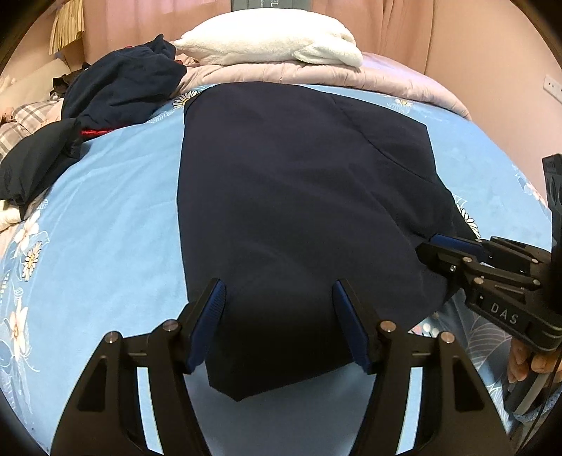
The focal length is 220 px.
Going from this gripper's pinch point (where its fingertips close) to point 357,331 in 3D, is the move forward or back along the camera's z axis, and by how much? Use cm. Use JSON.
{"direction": "back", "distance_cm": 5.6}

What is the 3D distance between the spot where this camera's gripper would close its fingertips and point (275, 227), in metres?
0.036

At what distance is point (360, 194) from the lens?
0.152m

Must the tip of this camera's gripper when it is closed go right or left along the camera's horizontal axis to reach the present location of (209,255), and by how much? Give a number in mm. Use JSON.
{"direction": "left", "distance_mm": 42}

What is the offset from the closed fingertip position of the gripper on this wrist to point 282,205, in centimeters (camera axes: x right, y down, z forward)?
(0.2, -5.1, 0.9)

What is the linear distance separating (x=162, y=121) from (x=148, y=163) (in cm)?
18.3

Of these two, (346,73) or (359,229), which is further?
(346,73)

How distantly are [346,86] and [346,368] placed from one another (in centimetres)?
61.4

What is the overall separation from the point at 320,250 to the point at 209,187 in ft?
0.290

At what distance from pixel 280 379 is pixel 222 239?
9.1 centimetres

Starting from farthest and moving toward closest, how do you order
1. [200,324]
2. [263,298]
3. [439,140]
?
1. [439,140]
2. [263,298]
3. [200,324]

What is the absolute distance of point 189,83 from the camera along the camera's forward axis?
458 millimetres

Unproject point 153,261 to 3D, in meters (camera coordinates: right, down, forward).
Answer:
(-0.096, 0.024, 0.144)

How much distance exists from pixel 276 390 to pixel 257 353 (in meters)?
0.030

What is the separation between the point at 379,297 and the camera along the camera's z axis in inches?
4.84

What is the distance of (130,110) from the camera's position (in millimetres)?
432

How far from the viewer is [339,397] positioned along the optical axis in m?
0.097

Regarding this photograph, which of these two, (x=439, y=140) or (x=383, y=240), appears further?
(x=439, y=140)

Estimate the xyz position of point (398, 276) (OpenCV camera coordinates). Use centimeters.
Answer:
(8.1, 3.2, 12.9)

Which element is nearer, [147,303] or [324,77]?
[147,303]

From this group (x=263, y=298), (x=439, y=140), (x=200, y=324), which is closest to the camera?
(x=200, y=324)

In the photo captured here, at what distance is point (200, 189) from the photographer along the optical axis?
0.149 meters

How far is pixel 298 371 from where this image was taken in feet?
0.328

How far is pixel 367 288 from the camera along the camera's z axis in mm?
124

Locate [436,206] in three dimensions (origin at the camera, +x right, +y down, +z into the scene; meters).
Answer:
(0.141, -0.022, 0.156)

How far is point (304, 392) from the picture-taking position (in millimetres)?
100

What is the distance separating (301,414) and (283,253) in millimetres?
101
